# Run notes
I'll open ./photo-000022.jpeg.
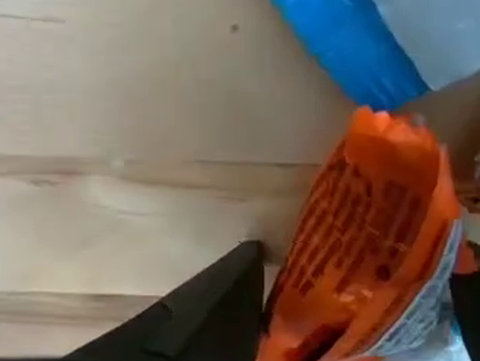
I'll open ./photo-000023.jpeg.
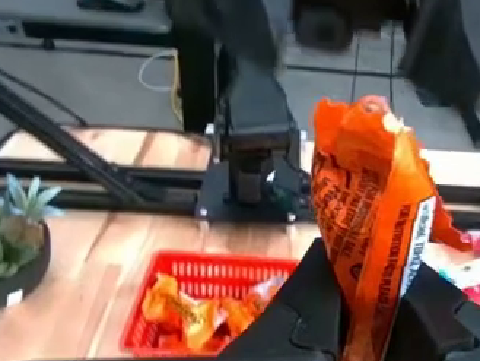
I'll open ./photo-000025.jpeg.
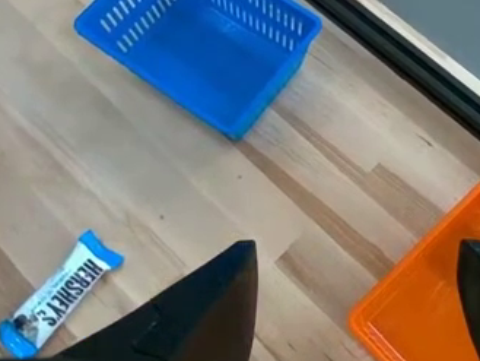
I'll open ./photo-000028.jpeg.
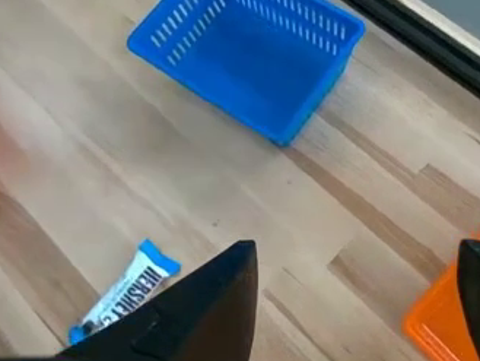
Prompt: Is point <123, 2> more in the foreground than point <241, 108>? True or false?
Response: False

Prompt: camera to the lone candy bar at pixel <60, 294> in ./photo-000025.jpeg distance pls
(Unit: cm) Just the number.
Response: 36

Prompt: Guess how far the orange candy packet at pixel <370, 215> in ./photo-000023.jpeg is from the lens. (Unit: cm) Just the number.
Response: 8

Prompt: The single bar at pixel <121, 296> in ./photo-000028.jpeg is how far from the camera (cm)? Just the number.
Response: 37

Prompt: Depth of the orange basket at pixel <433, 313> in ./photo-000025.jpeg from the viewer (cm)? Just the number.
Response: 32

